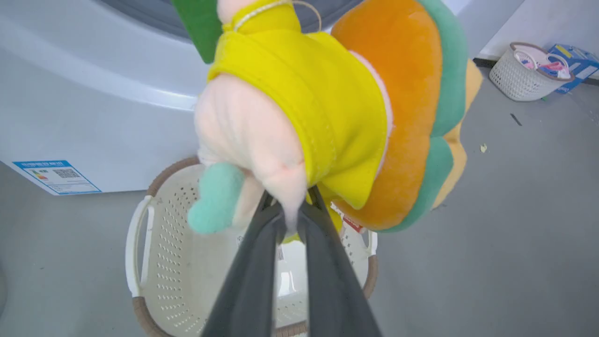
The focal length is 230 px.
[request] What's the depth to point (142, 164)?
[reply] 35 cm
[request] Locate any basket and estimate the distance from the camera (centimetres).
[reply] (177, 271), 37 cm
